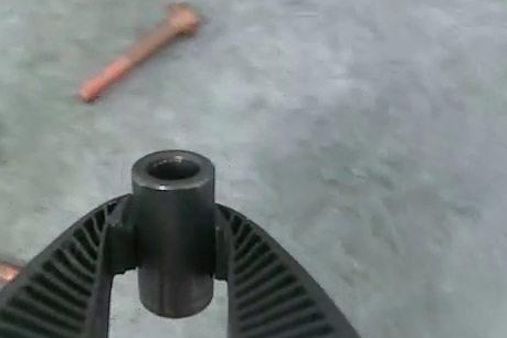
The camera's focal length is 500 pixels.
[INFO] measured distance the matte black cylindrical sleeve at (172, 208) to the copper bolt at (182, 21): 16.9 cm
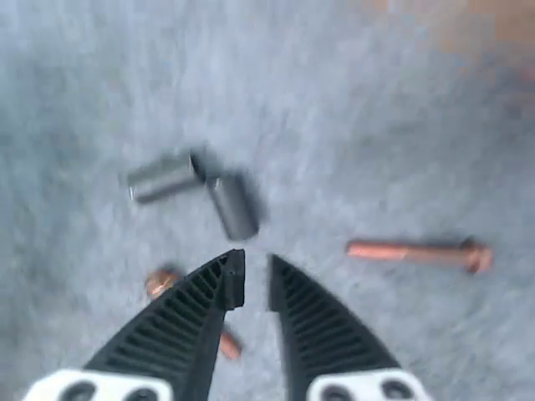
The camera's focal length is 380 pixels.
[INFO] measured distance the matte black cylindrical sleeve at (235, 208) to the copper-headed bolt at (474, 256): 12.9 cm
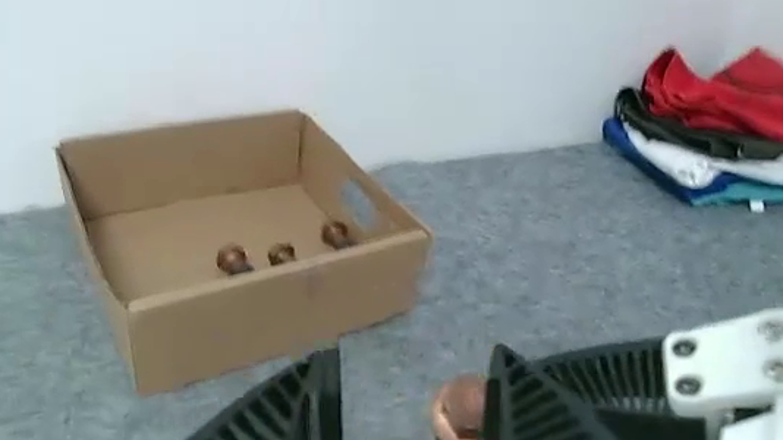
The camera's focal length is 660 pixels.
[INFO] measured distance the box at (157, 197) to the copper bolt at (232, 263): 11.1 cm
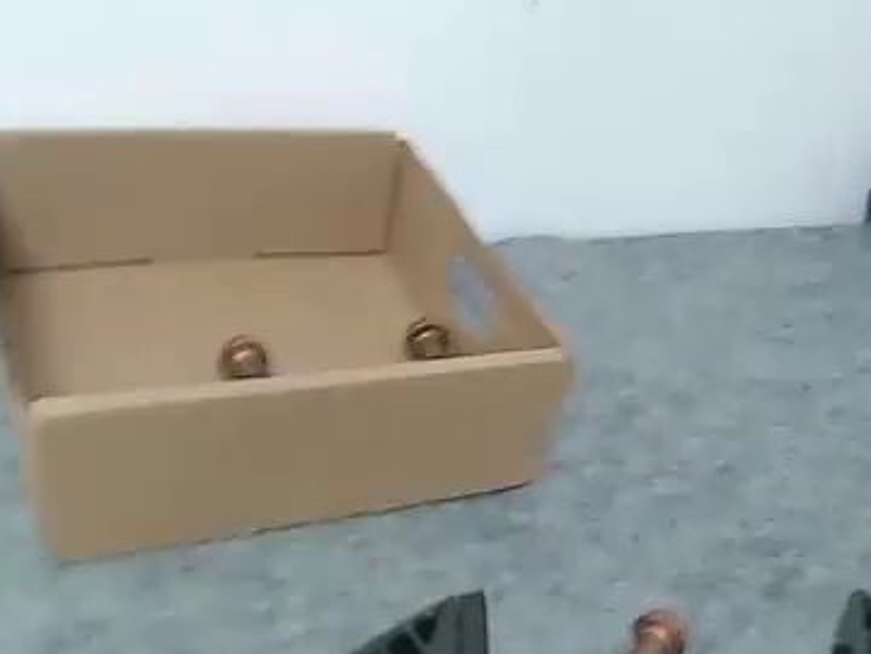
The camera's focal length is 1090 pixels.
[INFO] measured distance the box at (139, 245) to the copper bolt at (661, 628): 29.9 cm
